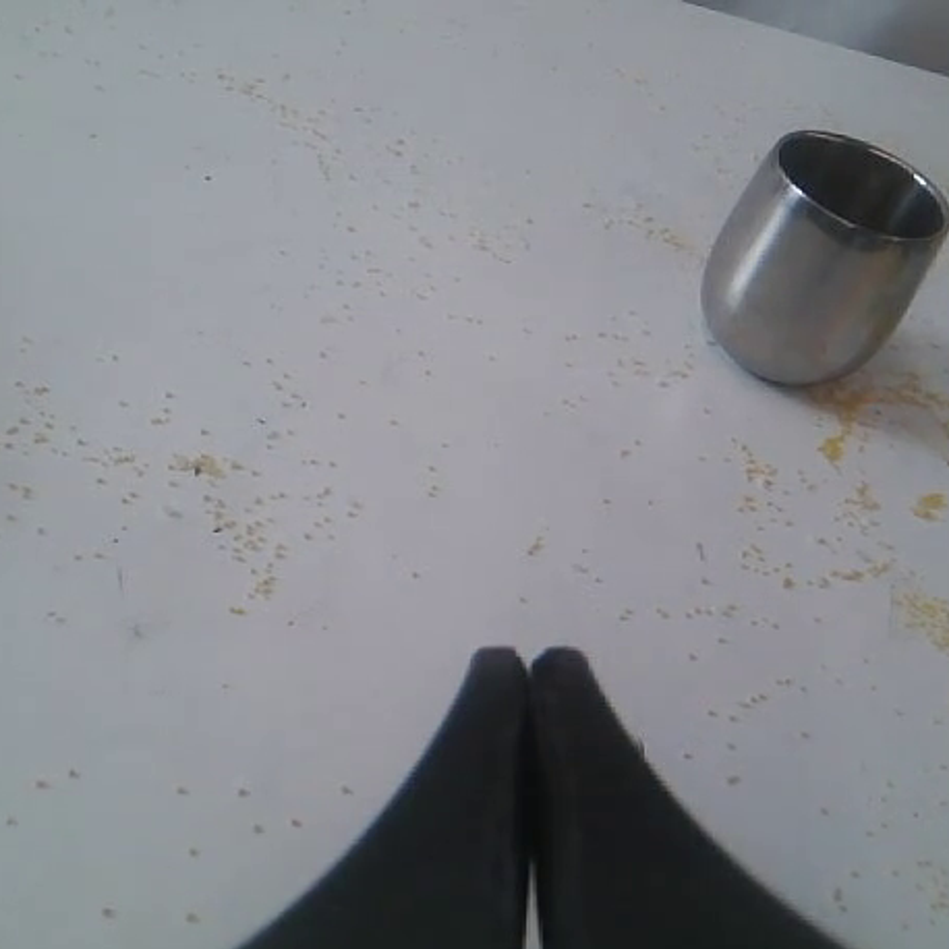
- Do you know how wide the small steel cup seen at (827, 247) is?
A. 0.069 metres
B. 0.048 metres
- A
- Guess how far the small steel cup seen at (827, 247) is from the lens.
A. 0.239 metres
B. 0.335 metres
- B
